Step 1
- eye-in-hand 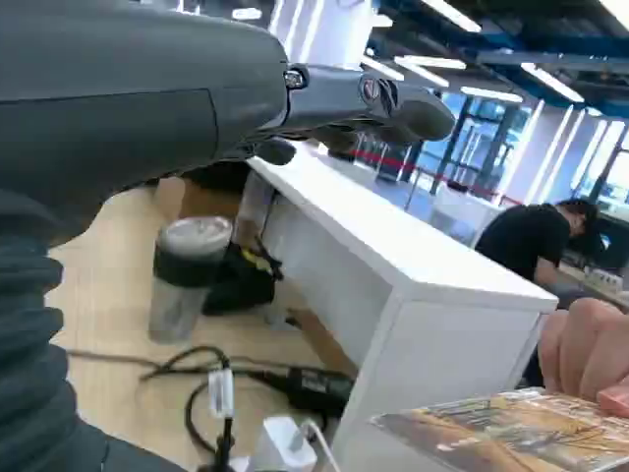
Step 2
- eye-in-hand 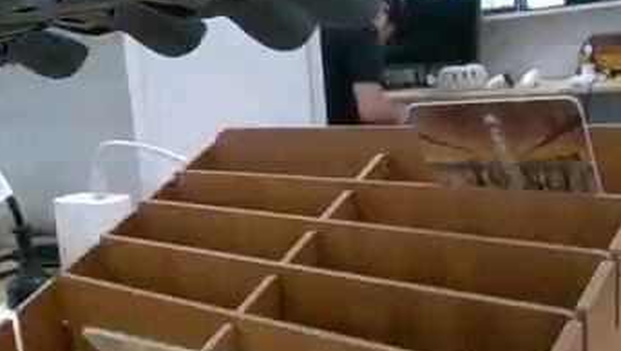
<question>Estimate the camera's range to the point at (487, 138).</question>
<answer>About 24.6 centimeters</answer>
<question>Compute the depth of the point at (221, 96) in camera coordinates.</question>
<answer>About 57.1 centimeters</answer>
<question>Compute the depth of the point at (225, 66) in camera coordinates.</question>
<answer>About 57.2 centimeters</answer>
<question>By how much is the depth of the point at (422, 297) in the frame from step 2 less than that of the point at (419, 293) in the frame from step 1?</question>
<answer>11.1 centimeters</answer>
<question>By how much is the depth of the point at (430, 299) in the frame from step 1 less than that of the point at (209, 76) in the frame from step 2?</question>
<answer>21.8 centimeters</answer>
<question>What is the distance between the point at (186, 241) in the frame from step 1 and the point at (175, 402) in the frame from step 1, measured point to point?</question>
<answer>About 19.3 centimeters</answer>
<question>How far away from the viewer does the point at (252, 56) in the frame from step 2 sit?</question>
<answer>About 59.3 centimeters</answer>
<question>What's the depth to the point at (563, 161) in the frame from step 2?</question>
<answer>About 23.9 centimeters</answer>
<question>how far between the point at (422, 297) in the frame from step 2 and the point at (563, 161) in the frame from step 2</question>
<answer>About 5.8 centimeters</answer>
